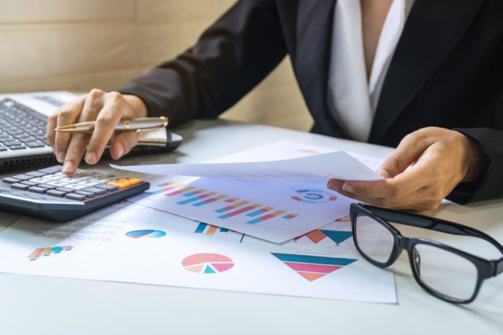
Depth of the document at 272,169 from the viewer (meters)? No need to be exact. Format: JSON
Answer:
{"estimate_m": 0.66}
does the silver pen sit closer to the lens than the point at 94,223 does
Format: JSON
Answer:
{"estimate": false}
Identify whichever of the point at 473,144 and the point at 149,268 lies farther from the camera. Format: JSON
Answer:
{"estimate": "point at 473,144"}
In this picture, how far from the camera is the point at 177,224 (meters)? No need to be exact. Format: JSON
Answer:
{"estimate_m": 0.67}
Checking: how far is the document at 272,169 from the silver pen at 121,125 (meters)? No need to be exact. Format: JSON
Answer:
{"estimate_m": 0.23}
